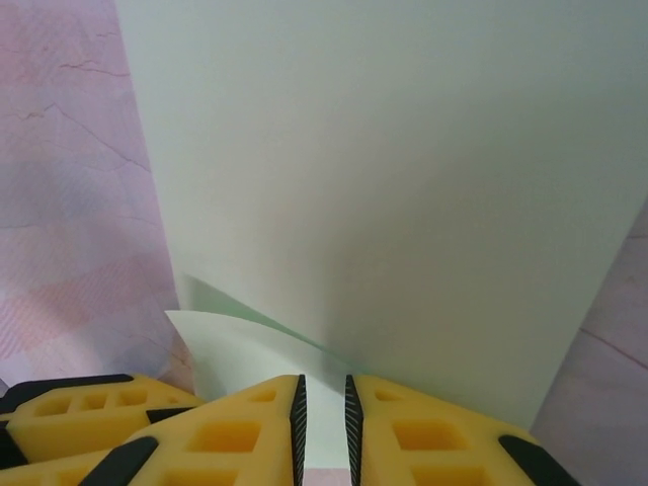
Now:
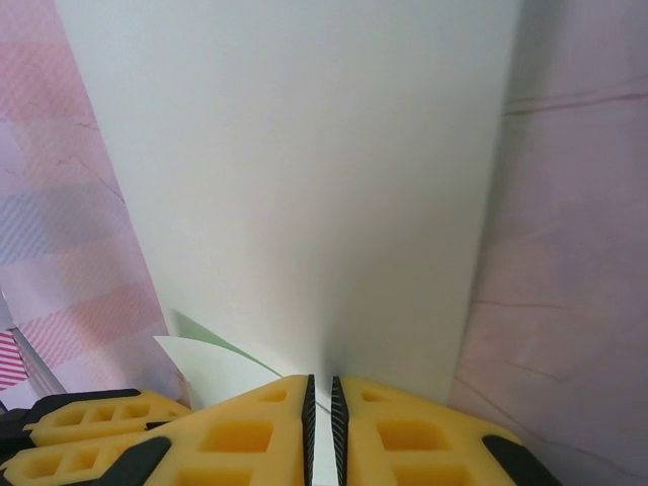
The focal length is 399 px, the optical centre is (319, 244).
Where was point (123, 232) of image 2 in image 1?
[116, 194]
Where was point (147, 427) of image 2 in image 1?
[145, 416]
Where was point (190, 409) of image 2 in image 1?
[193, 395]
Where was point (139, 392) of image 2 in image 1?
[132, 378]
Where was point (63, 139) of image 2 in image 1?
[37, 86]
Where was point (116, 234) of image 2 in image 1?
[106, 197]
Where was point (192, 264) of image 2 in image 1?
[217, 223]
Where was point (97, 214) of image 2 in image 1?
[80, 175]
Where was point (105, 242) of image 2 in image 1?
[89, 208]
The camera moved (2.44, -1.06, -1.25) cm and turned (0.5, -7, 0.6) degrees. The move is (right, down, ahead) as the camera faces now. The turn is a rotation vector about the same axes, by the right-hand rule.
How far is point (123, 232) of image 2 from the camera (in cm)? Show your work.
Same point in image 1: (116, 194)
Lens distortion: small
Without the rotation = (116, 194) rotated by (-0.5, 7, -0.6) degrees = (174, 202)
Parallax in x = 174 − 123 = 51 px
Pixels from centre = 174 − 319 = -145 px
Depth = (focal length × move right − pixels from centre × move ahead) ÷ parallax = (399 × 2.44 − (-145) × (-1.25)) ÷ 51 = (973.56 − 181.25) ÷ 51 = 792.31 ÷ 51 = 15.5 cm
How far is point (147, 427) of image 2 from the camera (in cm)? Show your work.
Same point in image 1: (145, 416)
Lens distortion: small
Without the rotation = (145, 416) rotated by (-0.5, 7, -0.6) degrees = (202, 414)
Parallax in x = 202 − 147 = 55 px
Pixels from centre = 202 − 319 = -117 px
Depth = (focal length × move right − pixels from centre × move ahead) ÷ parallax = (399 × 2.44 − (-117) × (-1.25)) ÷ 55 = (973.56 − 146.25) ÷ 55 = 827.31 ÷ 55 = 15.0 cm
